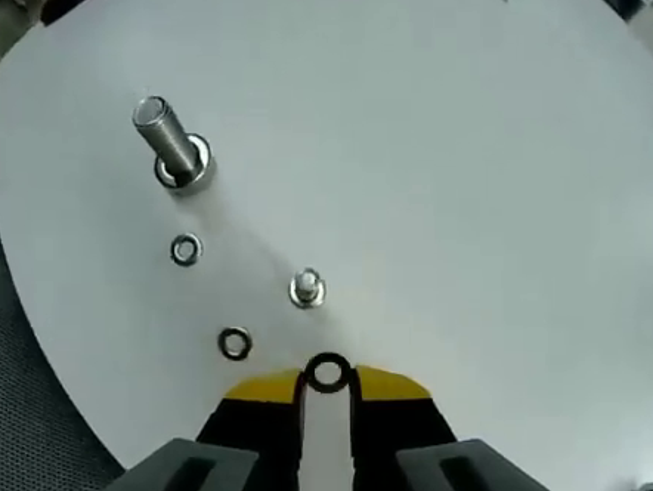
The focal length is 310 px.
Which side of the large threaded stud at (x=170, y=144) needs a block so the small threaded stud at (x=306, y=290) can't slide sideways into it, right or left, from the camera's view?
right
Rotate this picture by 180°. Which side is the small threaded stud at (x=306, y=290) on relative to the large threaded stud at (x=170, y=144), right or left?
left
